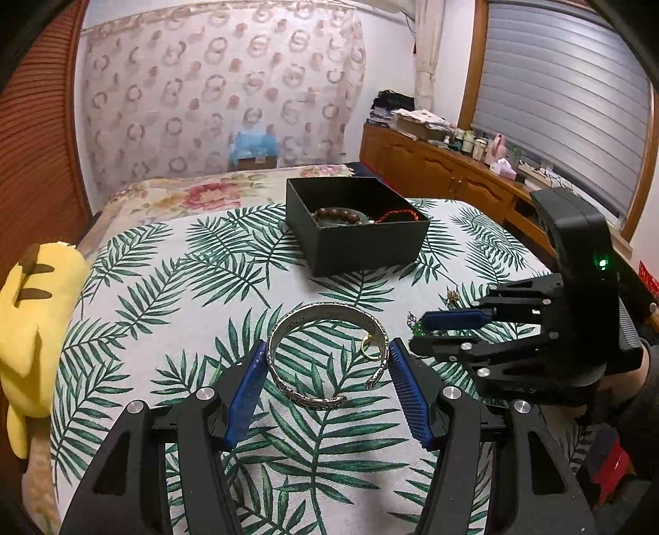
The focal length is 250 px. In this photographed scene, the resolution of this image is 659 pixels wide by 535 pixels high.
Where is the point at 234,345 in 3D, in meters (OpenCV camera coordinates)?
(-0.073, 0.050, 0.183)

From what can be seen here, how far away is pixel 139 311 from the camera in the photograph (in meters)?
0.188

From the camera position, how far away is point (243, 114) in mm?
1595

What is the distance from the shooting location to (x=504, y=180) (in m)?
1.101

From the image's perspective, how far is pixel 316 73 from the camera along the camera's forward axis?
1.543m

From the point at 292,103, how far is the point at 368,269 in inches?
79.54

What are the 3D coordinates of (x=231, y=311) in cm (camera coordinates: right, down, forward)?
(-8.4, 2.7, 20.6)

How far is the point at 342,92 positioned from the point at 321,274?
7.071 ft

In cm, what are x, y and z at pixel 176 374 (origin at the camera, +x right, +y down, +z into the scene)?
(-11.3, 7.0, 15.3)

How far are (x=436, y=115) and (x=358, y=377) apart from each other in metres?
2.328

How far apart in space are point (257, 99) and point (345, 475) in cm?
217.4

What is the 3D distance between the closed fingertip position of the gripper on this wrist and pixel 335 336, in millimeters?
71

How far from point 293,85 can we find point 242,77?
16.63 inches

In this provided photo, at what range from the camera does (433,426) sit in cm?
6.5

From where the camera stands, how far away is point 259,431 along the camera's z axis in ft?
0.445

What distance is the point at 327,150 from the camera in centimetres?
202.6

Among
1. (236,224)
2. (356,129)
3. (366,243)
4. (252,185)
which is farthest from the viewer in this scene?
(356,129)

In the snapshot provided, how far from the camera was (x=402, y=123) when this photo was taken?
161.9cm

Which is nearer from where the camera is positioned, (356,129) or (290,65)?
(290,65)

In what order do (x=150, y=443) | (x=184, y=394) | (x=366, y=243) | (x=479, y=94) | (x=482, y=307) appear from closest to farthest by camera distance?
(x=150, y=443) < (x=184, y=394) < (x=482, y=307) < (x=366, y=243) < (x=479, y=94)

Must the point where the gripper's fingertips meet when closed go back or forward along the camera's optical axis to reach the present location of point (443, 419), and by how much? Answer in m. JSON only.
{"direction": "back", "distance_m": 0.064}

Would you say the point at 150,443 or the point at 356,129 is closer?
the point at 150,443

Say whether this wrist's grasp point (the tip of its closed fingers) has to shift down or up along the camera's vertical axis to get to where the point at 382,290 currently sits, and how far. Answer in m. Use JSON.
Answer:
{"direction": "up", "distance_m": 0.025}

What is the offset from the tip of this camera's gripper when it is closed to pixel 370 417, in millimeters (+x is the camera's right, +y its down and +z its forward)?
(28, 58, 21)

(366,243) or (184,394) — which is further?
(366,243)

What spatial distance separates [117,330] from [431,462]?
0.901ft

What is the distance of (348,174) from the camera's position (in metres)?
1.362
